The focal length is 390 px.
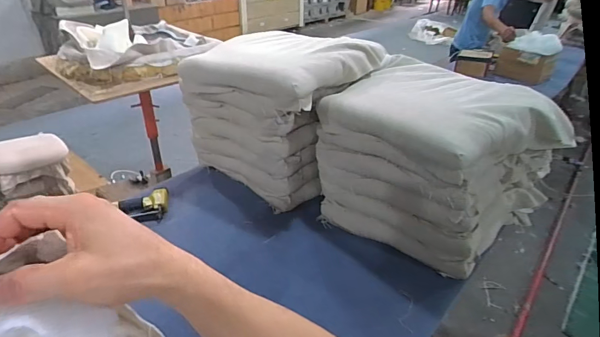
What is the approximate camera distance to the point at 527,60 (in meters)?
2.50

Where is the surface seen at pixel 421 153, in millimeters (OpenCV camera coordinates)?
(274, -34, 887)

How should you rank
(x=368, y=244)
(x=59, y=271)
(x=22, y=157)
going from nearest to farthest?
(x=59, y=271)
(x=368, y=244)
(x=22, y=157)

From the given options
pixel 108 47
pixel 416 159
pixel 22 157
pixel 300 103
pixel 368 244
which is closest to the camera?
pixel 416 159

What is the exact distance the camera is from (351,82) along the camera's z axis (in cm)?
116.6

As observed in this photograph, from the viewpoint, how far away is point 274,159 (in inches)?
45.86

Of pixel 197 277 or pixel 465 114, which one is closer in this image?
pixel 197 277

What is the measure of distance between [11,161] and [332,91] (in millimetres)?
1987

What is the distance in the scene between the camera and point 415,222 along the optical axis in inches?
40.14

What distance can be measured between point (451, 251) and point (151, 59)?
1.30 metres

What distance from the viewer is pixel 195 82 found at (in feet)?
3.94

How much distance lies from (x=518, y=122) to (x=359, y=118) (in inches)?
14.04

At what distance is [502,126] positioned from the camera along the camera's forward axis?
2.875 feet

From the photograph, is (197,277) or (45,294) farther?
(197,277)

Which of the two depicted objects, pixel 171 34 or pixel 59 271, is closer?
pixel 59 271

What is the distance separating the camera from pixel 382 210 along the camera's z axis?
1.07 metres

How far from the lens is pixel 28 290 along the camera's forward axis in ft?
0.88

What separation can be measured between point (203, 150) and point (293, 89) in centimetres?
53.6

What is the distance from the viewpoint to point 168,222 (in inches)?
47.94

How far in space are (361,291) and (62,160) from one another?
201.3 cm

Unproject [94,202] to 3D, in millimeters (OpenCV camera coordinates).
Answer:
(-159, 26, 305)

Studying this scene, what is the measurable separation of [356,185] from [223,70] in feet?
1.60

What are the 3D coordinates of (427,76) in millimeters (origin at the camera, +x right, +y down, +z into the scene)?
(376, -273, 1162)
